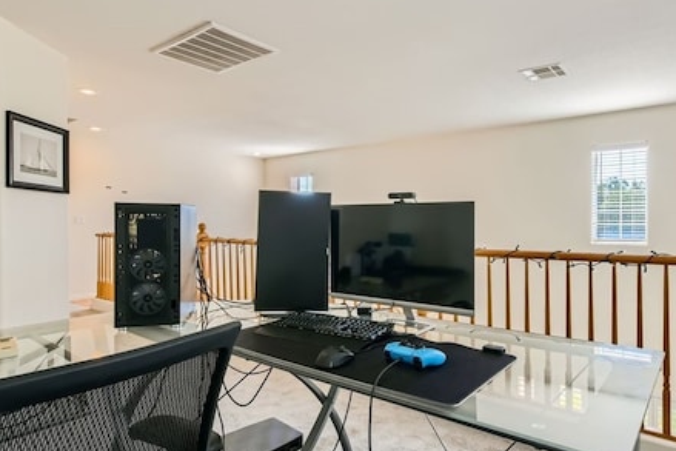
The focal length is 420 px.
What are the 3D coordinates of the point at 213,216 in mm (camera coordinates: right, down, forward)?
(-2080, -163, 7563)

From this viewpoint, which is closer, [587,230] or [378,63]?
[378,63]

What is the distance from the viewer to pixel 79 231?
636cm

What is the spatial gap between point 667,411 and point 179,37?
3567 millimetres

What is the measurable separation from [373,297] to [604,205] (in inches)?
153

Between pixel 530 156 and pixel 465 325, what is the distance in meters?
3.78

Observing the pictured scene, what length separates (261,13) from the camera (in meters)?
2.51

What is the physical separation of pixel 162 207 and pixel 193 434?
43.3 inches

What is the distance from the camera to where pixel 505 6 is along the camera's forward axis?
2.25 metres

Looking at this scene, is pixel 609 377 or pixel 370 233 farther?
pixel 370 233

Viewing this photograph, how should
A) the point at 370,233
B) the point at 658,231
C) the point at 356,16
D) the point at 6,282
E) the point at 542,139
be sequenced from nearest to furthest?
the point at 370,233
the point at 356,16
the point at 6,282
the point at 658,231
the point at 542,139

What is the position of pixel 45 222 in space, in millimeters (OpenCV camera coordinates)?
(-2021, -24, 3249)

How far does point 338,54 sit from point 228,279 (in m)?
3.27

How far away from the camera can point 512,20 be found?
94.0 inches

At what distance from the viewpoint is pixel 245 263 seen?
497 cm

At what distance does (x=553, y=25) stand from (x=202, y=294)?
8.35 ft

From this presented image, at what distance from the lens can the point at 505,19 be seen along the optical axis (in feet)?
7.80

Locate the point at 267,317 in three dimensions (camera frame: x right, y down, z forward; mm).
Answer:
(-290, 399, 1867)

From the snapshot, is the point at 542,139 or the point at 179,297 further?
the point at 542,139

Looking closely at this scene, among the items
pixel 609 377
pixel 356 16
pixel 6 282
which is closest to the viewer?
pixel 609 377

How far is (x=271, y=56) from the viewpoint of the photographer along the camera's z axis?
10.3 ft

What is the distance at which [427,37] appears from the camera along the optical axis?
2.69 m

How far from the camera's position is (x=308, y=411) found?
2.70 meters
